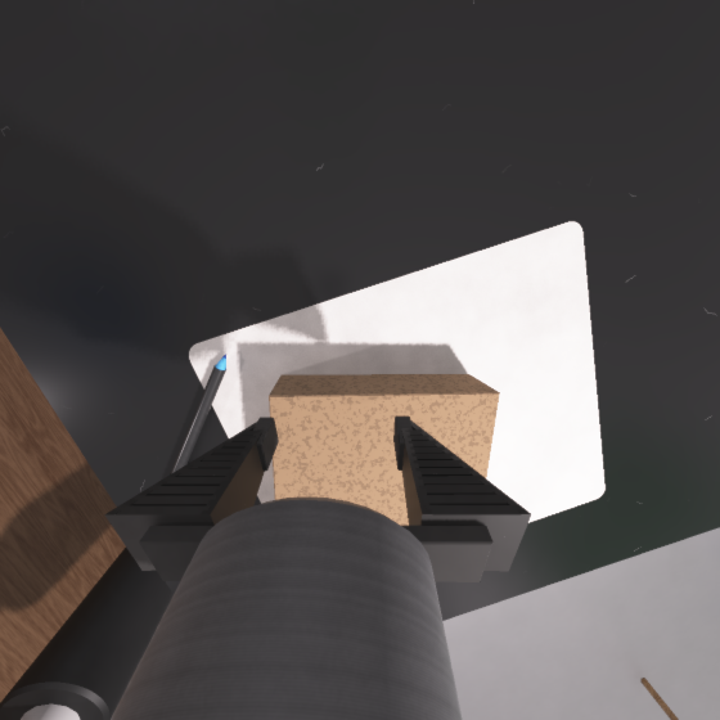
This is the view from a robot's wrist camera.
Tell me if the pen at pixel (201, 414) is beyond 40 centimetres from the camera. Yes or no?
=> no
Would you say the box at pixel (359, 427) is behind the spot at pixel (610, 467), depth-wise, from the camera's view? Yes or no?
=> no
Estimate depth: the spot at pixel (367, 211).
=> roughly 18.9 centimetres
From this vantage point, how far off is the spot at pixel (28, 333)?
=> roughly 18.6 centimetres
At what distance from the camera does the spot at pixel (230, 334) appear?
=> roughly 19.9 centimetres
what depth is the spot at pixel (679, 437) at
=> roughly 26.4 centimetres
